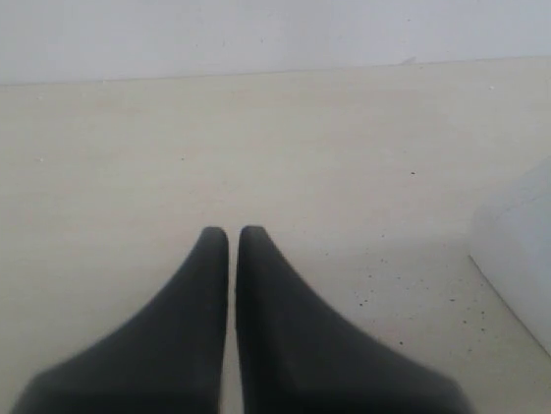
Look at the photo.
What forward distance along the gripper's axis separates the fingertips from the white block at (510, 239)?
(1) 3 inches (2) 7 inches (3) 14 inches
2
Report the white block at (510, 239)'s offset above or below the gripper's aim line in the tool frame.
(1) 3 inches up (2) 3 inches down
2
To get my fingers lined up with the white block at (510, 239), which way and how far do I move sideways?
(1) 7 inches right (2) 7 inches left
1
